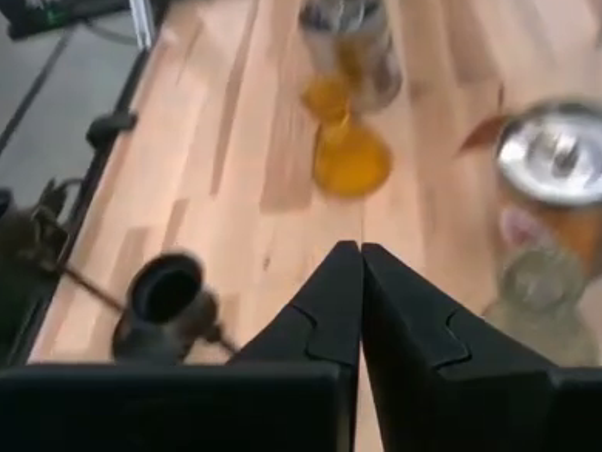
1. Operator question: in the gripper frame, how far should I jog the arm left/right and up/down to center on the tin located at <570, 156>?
12.6cm right / 2.8cm down
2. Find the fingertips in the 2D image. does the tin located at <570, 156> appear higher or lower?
higher
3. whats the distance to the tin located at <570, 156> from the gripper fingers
20.6cm
